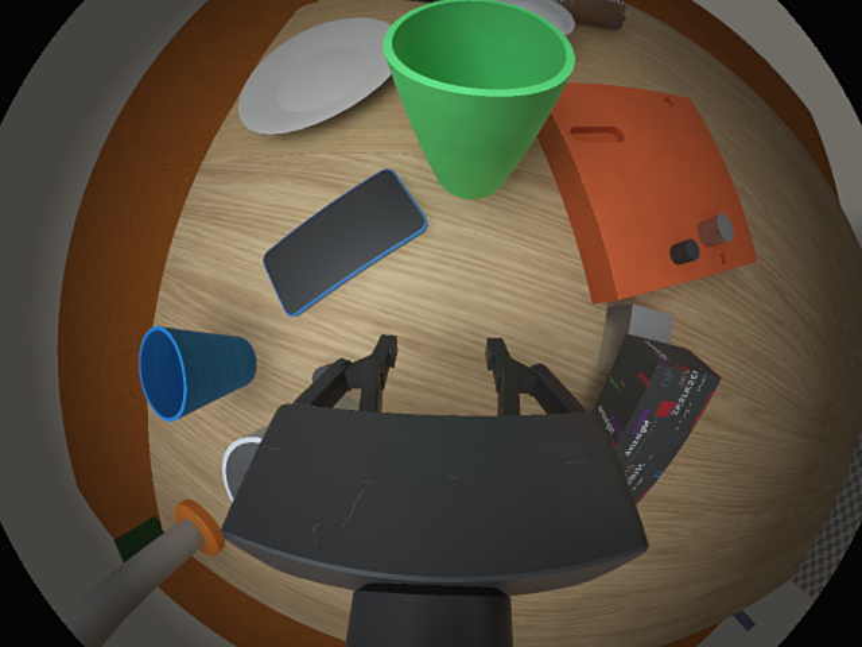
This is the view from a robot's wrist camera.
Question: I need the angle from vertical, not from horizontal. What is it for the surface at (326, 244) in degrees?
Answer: 90

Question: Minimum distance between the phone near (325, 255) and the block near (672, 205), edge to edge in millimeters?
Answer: 120

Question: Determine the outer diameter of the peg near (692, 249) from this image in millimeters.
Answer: 17

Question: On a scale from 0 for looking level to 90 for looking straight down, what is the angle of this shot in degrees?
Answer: 85

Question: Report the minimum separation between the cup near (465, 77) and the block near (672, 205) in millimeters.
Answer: 34

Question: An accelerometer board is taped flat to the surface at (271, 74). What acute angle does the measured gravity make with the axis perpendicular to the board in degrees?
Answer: 27

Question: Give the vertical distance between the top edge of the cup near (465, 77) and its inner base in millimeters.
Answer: 137

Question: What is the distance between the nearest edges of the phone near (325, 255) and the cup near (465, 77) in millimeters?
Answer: 25

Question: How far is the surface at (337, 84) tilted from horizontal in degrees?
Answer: 0

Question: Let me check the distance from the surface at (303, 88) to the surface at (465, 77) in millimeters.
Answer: 216

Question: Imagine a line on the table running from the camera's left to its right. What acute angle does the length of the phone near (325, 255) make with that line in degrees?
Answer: 31

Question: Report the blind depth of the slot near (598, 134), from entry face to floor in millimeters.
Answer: 11

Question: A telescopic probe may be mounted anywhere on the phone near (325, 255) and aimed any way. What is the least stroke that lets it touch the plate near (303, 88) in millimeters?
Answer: 76

